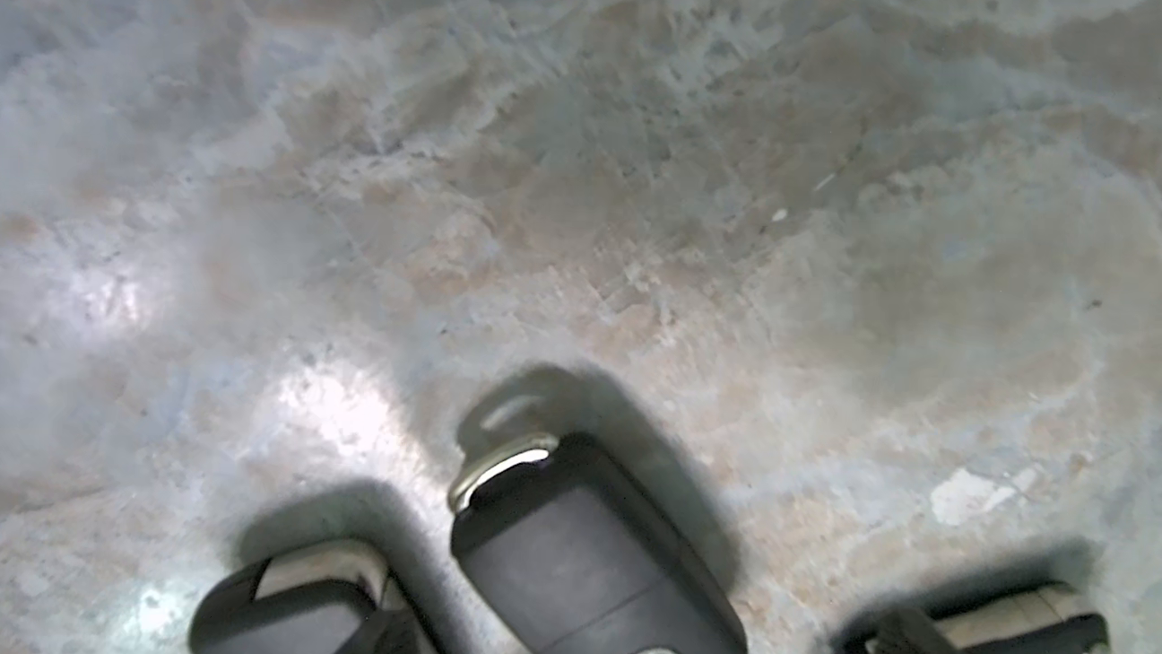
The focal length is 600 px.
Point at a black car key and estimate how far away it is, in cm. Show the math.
Pixel: (576, 559)
Opposite edges: (524, 641), (665, 517)
Apparent size = √((665 − 524)² + (641 − 517)²) = 188 px
True size ≈ 3.4 cm
Depth = focal length × true size / apparent size = 600 × 3.4 / 188 = 10.9 cm
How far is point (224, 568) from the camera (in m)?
0.12
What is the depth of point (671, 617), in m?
0.11
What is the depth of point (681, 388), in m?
0.11
